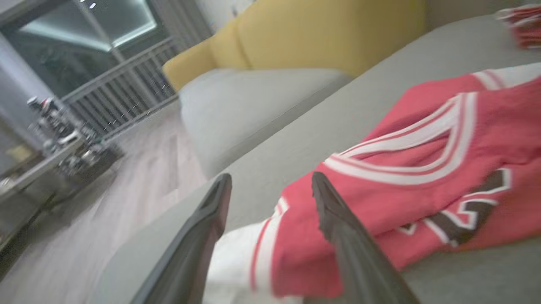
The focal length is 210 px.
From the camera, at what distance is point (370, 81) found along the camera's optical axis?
16.45 inches

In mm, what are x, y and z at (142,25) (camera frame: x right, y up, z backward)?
(-1941, 1842, -3093)

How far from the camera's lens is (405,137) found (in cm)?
21.3

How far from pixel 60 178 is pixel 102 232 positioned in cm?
162.7

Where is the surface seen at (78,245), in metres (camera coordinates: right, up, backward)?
(-1.203, -0.639, -1.238)

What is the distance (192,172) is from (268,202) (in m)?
1.172

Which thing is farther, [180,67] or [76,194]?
[180,67]

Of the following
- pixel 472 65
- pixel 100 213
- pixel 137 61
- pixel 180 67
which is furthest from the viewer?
pixel 137 61

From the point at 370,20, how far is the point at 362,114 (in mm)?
455

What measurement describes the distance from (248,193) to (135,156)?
2.429 meters

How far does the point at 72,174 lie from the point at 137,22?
2368mm

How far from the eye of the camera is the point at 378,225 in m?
0.154

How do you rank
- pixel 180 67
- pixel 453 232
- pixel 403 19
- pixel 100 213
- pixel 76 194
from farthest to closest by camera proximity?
pixel 180 67 → pixel 76 194 → pixel 100 213 → pixel 403 19 → pixel 453 232

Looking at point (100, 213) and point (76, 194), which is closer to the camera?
point (100, 213)

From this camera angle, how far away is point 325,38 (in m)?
0.755

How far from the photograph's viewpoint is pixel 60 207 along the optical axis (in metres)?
2.025

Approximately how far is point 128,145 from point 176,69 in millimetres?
1349

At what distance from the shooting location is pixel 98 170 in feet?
7.048

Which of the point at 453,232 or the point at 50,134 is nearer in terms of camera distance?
the point at 453,232

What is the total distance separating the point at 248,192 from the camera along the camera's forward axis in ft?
1.017

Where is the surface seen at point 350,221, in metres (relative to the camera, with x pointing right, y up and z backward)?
(0.029, -0.028, -0.074)

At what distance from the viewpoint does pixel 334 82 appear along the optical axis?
0.675 meters

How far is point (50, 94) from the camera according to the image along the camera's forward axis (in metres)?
2.768
